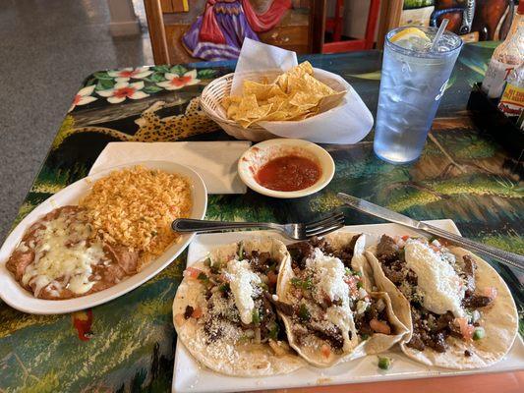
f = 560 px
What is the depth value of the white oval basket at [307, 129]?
729 millimeters

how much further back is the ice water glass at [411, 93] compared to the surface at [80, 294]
115 millimeters

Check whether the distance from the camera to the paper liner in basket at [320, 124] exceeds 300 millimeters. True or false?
true

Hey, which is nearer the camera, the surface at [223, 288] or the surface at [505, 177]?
the surface at [223, 288]

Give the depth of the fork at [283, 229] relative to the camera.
630 millimeters

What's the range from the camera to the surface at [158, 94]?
891 millimeters

